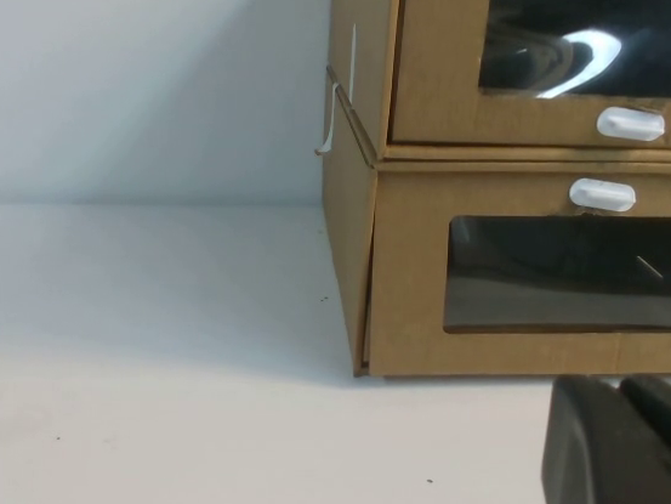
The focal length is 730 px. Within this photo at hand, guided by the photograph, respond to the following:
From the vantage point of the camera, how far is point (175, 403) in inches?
17.02

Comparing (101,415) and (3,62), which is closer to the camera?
(101,415)

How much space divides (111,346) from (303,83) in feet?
1.090

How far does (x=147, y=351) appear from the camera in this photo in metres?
0.484

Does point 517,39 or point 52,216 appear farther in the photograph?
point 52,216

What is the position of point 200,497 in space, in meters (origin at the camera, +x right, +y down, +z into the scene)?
(-0.067, 0.122, 0.362)

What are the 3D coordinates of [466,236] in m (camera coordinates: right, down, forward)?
(0.076, -0.009, 0.428)

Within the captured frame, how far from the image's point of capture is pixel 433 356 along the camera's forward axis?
1.487 ft

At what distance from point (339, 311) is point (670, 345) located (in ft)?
0.735

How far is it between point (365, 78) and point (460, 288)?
137 millimetres

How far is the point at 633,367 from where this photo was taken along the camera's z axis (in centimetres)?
47.3

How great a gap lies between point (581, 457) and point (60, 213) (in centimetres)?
68.2

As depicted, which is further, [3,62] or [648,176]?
[3,62]

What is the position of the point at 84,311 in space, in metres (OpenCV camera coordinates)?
(-0.182, 0.043, 0.531)

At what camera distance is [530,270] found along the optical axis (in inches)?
17.63

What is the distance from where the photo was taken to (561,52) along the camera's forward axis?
0.393 meters

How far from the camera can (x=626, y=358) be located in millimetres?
470

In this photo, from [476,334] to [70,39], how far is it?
444mm

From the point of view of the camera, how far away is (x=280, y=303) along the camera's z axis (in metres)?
0.558

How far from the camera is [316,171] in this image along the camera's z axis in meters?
0.745

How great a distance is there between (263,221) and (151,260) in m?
0.134
